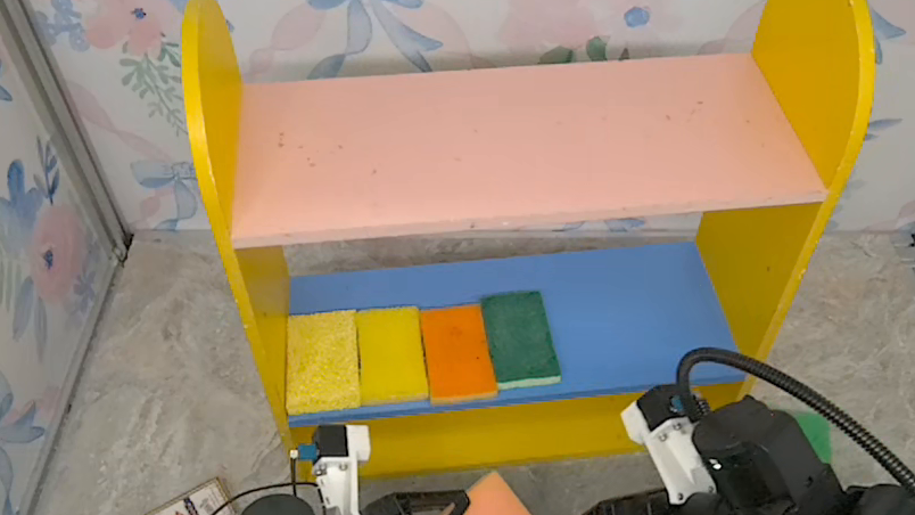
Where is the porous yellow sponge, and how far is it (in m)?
(322, 349), 0.908 m
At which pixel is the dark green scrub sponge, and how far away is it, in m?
(522, 356), 0.898 m
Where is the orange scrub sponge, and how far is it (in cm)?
(458, 352), 90.8 cm
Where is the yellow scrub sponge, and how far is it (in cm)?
(390, 352), 90.1 cm
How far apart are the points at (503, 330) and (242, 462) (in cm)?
35.4
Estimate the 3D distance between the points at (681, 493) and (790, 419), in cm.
13.6
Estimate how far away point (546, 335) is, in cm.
92.3
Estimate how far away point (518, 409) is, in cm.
85.4
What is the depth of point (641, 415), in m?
0.693
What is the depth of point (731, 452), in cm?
55.9
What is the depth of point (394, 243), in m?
1.226
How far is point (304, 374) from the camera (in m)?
0.887
